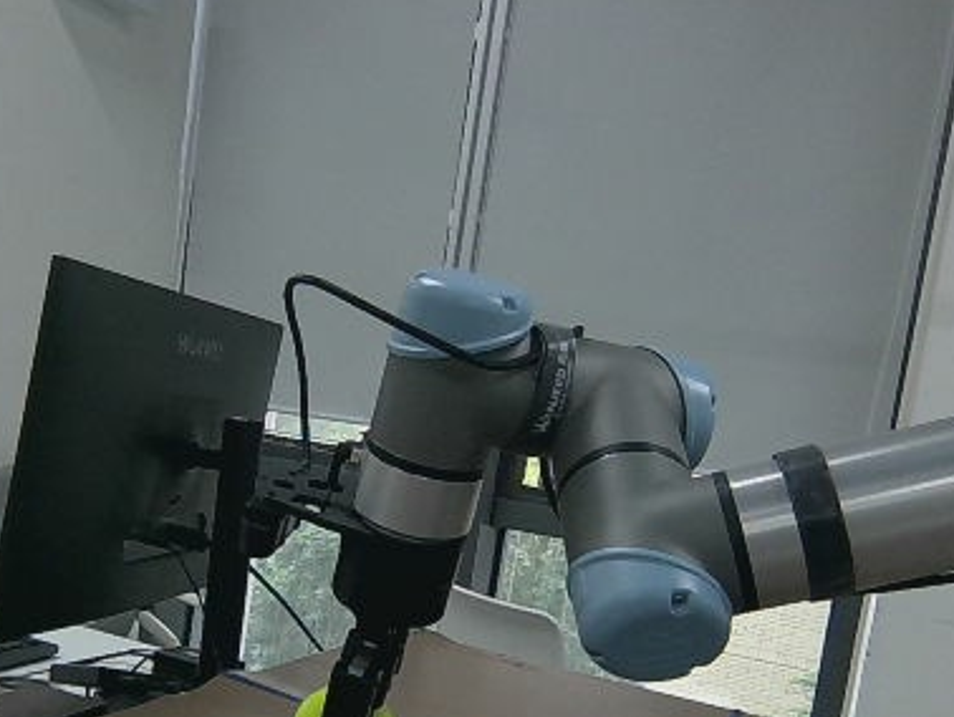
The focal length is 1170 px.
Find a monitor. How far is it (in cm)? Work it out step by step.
Position in the image: (145, 367)
Edges: (105, 617), (168, 287)
Span in the image = √((168 - 105)² + (617 - 287)²) = 336 px
True span ≈ 31.7 cm
Distance = focal length × true span / span in the image = 1170 × 31.7 / 336 = 110.4 cm
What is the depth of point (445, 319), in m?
0.636
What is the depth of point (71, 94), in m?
2.482
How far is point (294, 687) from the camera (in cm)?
106.2
